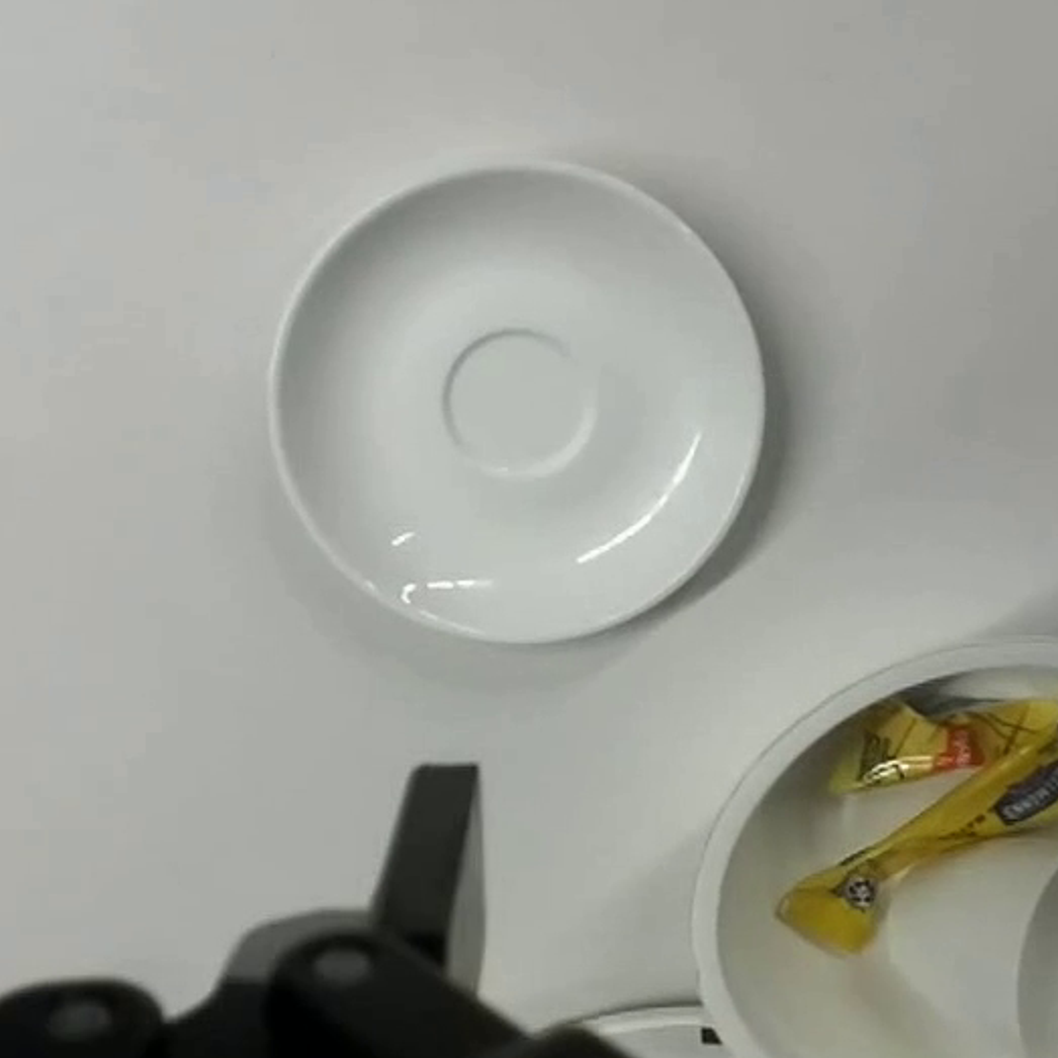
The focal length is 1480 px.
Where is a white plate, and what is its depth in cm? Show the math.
Position in the image: (512, 348)
Endpoints: (272, 404), (763, 404)
Size in the image = 763 - 272 = 491 px
True size: about 12.1 cm
Depth = focal length * true size / size in the image = 1480 * 12.1 / 491 = 36.5 cm
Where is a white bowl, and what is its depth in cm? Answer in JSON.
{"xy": [828, 1030], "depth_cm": 42.2}
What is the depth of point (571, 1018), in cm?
45.6
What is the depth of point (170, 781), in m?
0.416
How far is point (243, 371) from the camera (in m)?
0.371
